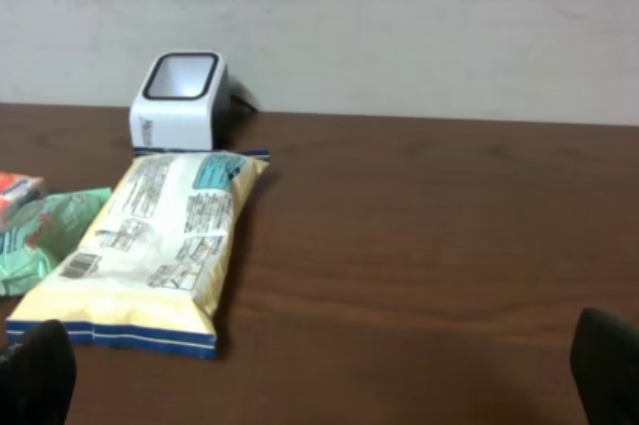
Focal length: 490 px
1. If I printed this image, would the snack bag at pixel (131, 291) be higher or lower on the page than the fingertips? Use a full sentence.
The snack bag at pixel (131, 291) is higher in the image.
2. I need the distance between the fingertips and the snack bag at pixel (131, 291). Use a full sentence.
Distance from the claw tips to the snack bag at pixel (131, 291) is estimated at 9.1 inches.
